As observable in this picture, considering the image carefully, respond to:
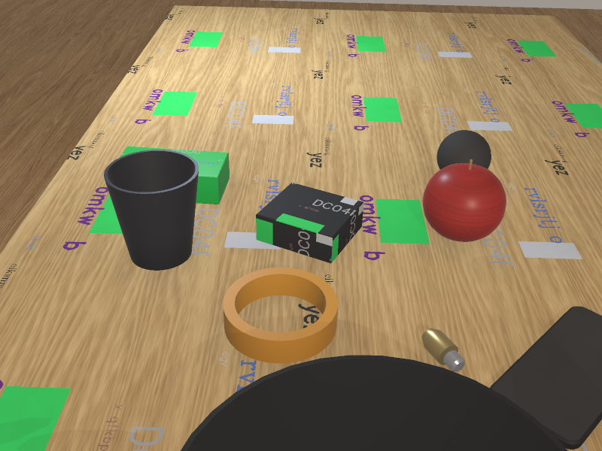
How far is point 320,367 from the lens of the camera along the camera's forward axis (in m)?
0.38

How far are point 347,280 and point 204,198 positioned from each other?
0.654ft

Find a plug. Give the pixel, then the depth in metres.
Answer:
[442, 349], 0.525 metres

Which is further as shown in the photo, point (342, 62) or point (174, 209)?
point (342, 62)

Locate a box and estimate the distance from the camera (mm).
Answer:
(309, 222), 650 mm

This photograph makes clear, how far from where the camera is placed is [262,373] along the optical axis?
1.717 ft

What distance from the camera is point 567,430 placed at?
472mm

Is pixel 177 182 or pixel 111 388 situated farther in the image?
pixel 177 182

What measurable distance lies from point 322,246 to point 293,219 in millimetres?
41

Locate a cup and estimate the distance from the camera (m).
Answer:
(158, 213), 0.588 m

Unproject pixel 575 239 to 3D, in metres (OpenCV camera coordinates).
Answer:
(0.281, 0.014, 0.690)

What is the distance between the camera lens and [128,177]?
0.64 metres

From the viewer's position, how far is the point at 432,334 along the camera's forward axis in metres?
0.54

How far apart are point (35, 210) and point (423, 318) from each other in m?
0.42

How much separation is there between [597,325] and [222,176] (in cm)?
40.3

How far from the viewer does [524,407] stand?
48.8cm

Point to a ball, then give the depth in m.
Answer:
[463, 149], 0.745 m

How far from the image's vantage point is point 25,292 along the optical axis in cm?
60.1

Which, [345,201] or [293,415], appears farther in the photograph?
[345,201]

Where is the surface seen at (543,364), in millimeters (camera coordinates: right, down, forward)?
(189, 109, 526)

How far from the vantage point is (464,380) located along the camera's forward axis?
365mm
